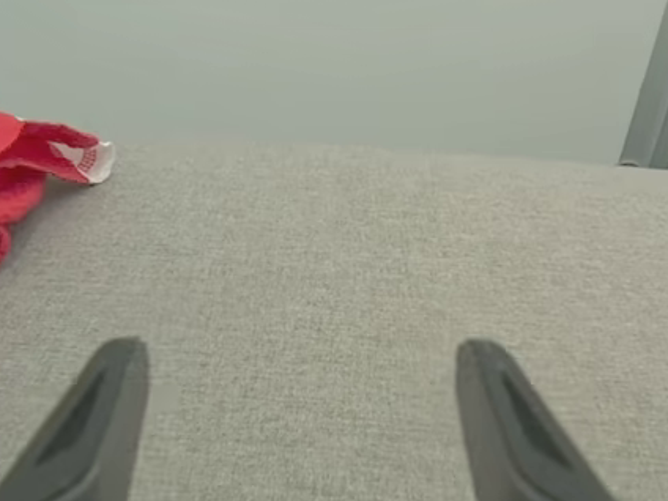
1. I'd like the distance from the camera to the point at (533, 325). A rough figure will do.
11 inches
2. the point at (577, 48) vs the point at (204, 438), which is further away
the point at (577, 48)
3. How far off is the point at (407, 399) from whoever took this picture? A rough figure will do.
10 inches
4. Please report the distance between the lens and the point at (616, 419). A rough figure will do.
9 inches
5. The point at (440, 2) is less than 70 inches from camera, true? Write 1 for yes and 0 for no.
1
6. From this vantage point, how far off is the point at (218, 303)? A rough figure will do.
11 inches
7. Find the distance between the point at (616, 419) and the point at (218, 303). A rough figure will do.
5 inches
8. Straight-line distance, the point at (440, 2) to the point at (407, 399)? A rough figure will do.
21 inches
